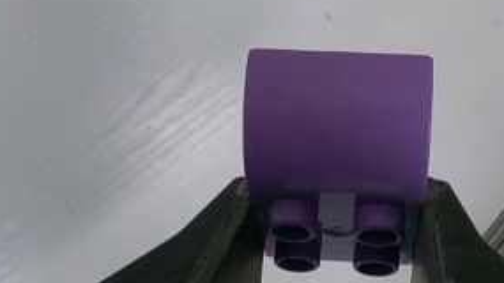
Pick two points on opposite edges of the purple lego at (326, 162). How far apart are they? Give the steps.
True span ≈ 3.2 cm
Endpoints: (245, 159), (427, 166)
Span in pixels = √((427 - 245)² + (166 - 159)²) = 182 px
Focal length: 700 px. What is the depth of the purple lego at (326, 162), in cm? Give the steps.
Depth = focal length × true span / span in pixels = 700 × 3.2 / 182 = 12.3 cm
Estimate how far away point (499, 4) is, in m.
0.430
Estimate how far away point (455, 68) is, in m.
0.410
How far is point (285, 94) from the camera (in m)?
0.123
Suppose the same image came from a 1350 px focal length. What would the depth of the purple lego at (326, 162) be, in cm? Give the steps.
Depth = focal length × true span / span in pixels = 1350 × 3.2 / 182 = 23.7 cm
